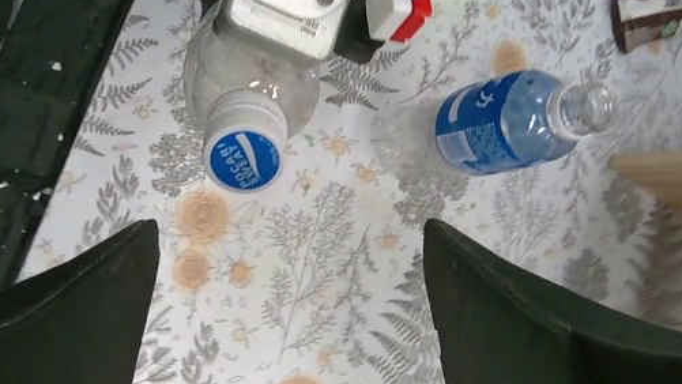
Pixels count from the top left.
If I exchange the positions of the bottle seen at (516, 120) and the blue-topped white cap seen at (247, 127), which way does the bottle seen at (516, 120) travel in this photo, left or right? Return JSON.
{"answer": "left"}
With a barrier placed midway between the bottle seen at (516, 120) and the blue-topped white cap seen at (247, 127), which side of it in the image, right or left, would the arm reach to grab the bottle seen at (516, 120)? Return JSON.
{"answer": "right"}
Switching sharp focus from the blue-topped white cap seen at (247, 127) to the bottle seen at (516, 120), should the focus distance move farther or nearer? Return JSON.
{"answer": "farther"}
